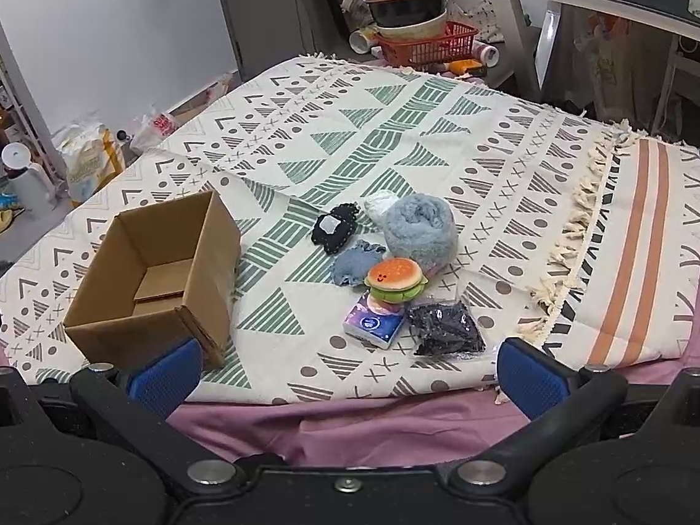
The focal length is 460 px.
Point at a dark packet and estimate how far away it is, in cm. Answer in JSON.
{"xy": [446, 328], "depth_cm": 42.8}
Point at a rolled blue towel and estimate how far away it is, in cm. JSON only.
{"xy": [421, 232], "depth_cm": 47.6}
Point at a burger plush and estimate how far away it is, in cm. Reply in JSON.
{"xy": [395, 280], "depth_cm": 44.6}
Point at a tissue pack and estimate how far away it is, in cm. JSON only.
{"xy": [373, 323], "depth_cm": 45.7}
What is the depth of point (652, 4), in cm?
53.2
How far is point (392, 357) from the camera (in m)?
0.444
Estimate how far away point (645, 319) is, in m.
0.393
